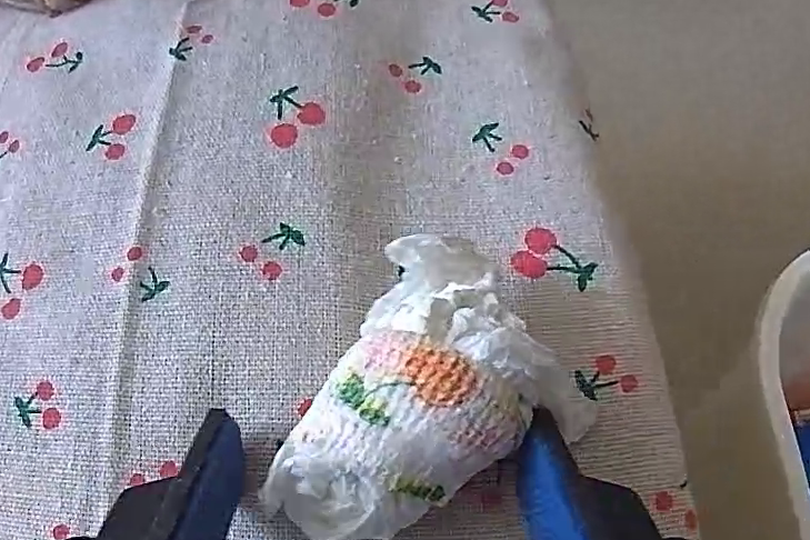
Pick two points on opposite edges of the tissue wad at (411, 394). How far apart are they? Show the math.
Actual size ≈ 5.5 cm
Endpoints: (259, 505), (518, 317)
Size in the image = √((518 − 259)² + (505 − 317)²) = 320 px
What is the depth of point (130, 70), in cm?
16.9
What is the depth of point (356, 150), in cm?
15.4
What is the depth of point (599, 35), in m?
0.586
